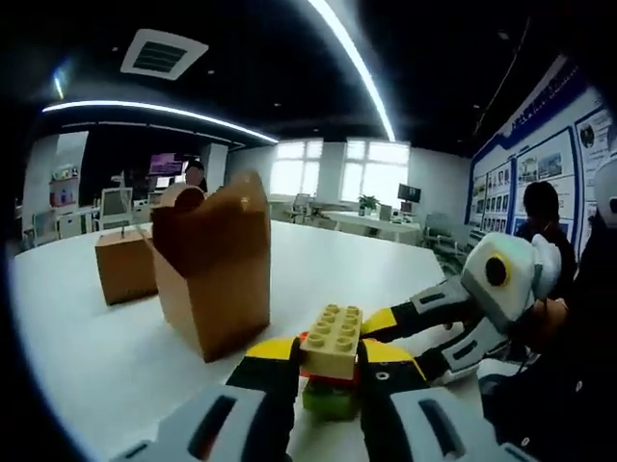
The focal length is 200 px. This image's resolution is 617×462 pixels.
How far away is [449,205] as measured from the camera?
3.929m

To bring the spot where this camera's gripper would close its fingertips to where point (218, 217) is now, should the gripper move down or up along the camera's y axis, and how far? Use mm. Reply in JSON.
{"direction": "up", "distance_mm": 75}

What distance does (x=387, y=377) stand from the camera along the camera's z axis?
68mm

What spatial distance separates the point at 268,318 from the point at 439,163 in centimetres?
501.1

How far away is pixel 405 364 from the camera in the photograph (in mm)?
75

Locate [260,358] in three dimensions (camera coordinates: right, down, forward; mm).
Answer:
(-29, 51, 81)

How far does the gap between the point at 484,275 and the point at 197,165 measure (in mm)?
2729

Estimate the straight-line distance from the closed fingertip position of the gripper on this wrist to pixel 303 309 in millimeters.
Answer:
145

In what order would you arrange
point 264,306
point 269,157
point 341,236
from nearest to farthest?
point 264,306
point 341,236
point 269,157

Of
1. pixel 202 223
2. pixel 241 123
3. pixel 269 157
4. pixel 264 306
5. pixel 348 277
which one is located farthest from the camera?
pixel 269 157

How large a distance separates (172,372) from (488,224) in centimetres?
352.9

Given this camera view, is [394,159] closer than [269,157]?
Yes

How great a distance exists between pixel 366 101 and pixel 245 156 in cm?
426.7

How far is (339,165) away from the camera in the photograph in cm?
465.0

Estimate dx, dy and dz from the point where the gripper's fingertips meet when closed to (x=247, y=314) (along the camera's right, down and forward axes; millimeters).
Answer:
(-73, 15, 59)

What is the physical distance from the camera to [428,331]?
227mm

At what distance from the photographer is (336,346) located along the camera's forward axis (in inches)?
4.02

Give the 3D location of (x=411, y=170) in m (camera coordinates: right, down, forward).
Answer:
(2.020, -1.790, 4.166)

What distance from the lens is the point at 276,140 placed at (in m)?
4.910

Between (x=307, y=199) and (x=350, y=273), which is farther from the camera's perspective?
(x=307, y=199)

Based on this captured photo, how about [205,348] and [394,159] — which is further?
[394,159]

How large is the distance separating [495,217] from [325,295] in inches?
123.54

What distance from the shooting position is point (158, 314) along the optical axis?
18.1cm

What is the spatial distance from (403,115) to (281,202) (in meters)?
3.408

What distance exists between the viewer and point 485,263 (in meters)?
0.133

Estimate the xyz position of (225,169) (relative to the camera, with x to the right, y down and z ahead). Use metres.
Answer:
(-3.126, -2.482, 5.564)

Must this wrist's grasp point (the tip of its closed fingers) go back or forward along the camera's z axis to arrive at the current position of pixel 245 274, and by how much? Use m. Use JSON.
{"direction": "forward", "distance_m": 0.050}
